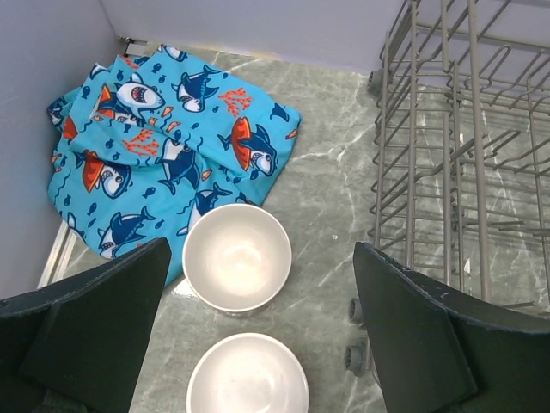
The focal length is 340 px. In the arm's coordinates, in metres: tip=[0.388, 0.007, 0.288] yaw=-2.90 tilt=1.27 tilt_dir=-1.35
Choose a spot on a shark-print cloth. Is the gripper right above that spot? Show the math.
Shark-print cloth: at (168, 139)
Where the gripper would land: (253, 303)
Error right in the picture ~ -0.114 m
Error up in the picture ~ 0.199 m
Picture right, in the arm's axes = (cos(yaw), sin(yaw)) = (cos(-2.90), sin(-2.90)) = (-0.971, -0.239)
Picture up, in the arm's axes = (-sin(yaw), cos(yaw)) = (0.239, -0.971)
Move = error right * picture right + error up * picture up = -0.114 * (-0.971, -0.239) + 0.199 * (0.239, -0.971) = (0.158, -0.166) m
Target = tip + move = (0.388, 0.007) + (0.158, -0.166) = (0.546, -0.159) m
Distance to move = sqrt(0.158**2 + (-0.166)**2) = 0.229 m
Lined up (within 0.02 m)? 0.229 >= 0.02, so no
